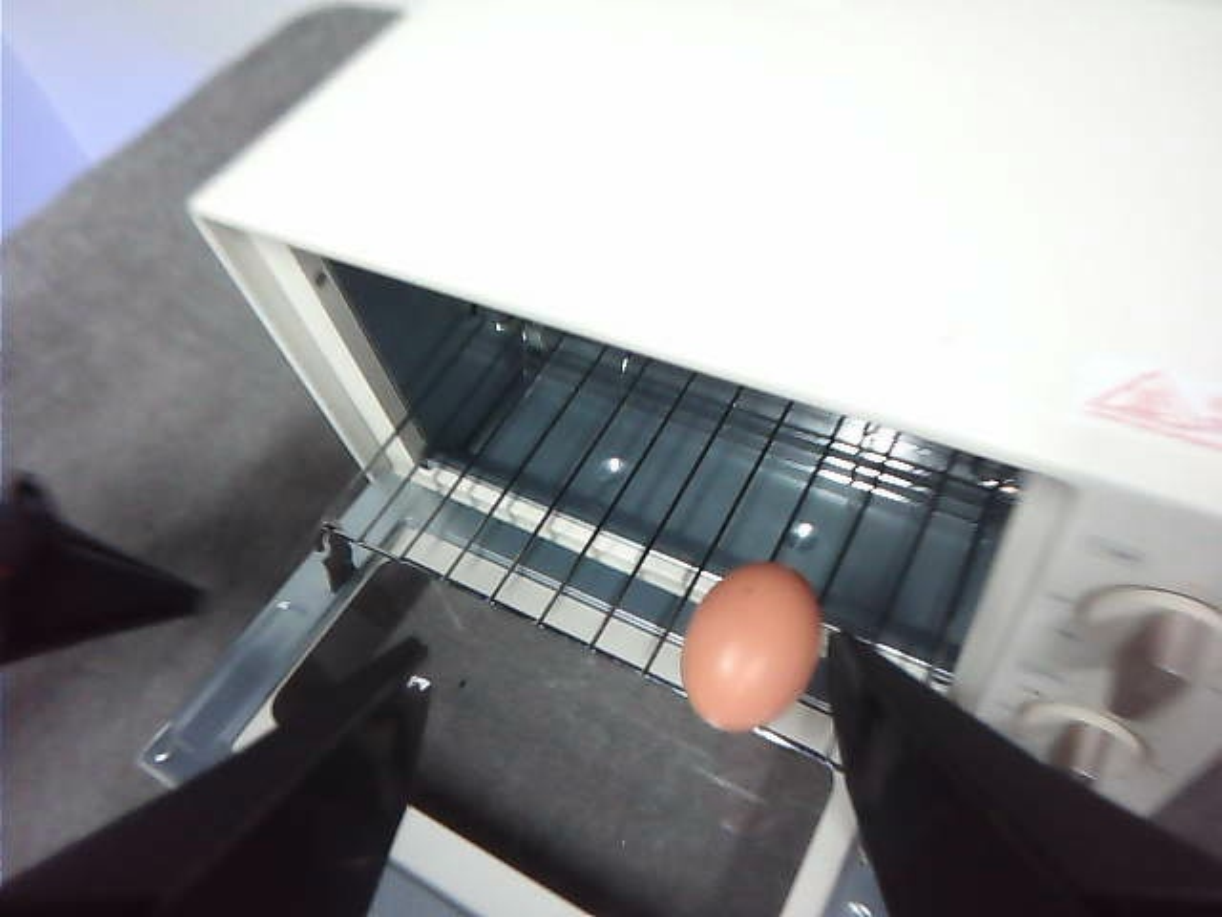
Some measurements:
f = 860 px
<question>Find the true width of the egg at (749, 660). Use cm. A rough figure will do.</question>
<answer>4 cm</answer>
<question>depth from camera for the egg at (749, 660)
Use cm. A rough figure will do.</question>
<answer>25 cm</answer>
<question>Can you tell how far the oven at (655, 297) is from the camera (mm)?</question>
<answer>242 mm</answer>
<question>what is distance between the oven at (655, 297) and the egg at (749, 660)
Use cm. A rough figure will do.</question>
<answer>11 cm</answer>
